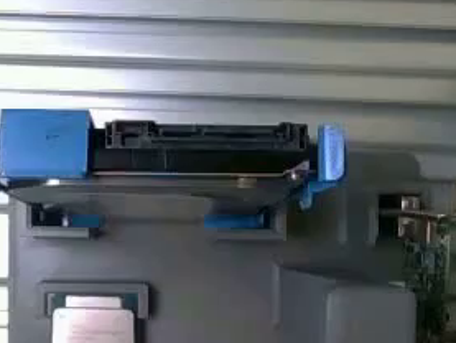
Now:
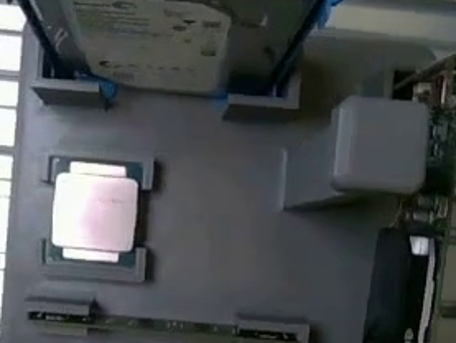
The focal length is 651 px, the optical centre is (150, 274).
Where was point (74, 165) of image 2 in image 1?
[70, 299]
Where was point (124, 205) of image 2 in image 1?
[122, 336]
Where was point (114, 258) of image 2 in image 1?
out of view
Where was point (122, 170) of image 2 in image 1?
[117, 301]
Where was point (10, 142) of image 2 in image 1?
[5, 274]
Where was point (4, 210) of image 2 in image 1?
[3, 340]
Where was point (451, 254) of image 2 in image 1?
out of view
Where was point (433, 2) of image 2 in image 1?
[412, 107]
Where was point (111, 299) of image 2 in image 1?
out of view
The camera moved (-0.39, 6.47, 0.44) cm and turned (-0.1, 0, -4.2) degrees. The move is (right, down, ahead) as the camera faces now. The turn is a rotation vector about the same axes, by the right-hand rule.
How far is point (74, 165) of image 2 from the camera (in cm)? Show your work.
Match in image 1: (70, 299)
Lens distortion: small
With the camera's turn undone = (70, 299) rotated by (0.1, 0, 4.2) degrees = (68, 292)
Shift in y = 292 - 165 = 127 px
Pixels from centre = 292 - 274 = 18 px
Depth = (focal length * move down - pixels from centre * move ahead) / shift = (651 * 6.47 - 18 * 0.44) / 127 = (4211.97 - 7.92) / 127 = 4204.05 / 127 = 33.1 cm
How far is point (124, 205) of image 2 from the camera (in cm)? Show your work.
Match in image 1: (122, 336)
Lens distortion: small
With the camera's turn undone = (122, 336) rotated by (0.1, 0, 4.2) degrees = (118, 333)
Shift in y = 333 - 205 = 128 px
Pixels from centre = 333 - 274 = 59 px
Depth = (focal length * move down - pixels from centre * move ahead) / shift = (651 * 6.47 - 59 * 0.44) / 128 = (4211.97 - 25.96) / 128 = 4186.01 / 128 = 32.7 cm
